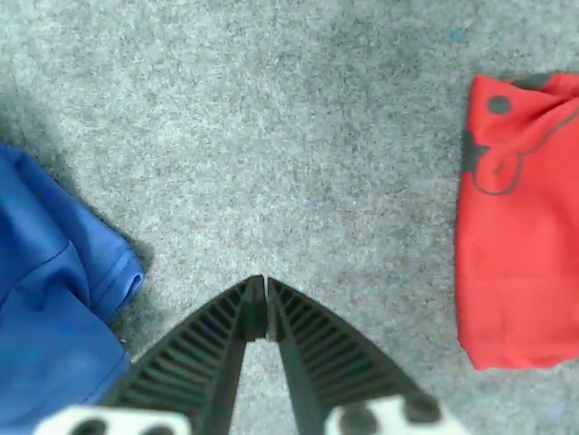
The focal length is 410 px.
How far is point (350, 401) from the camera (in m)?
0.081
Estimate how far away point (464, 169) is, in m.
0.214
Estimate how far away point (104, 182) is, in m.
0.221
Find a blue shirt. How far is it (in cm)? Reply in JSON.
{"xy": [46, 318], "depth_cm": 19.7}
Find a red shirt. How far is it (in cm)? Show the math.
Location: (515, 246)
Edges: (517, 80), (517, 369)
Apparent span = 369 − 80 = 289 px
True span ≈ 15.5 cm
Distance = focal length × true span ÷ apparent span = 410 × 15.5 ÷ 289 = 22.0 cm
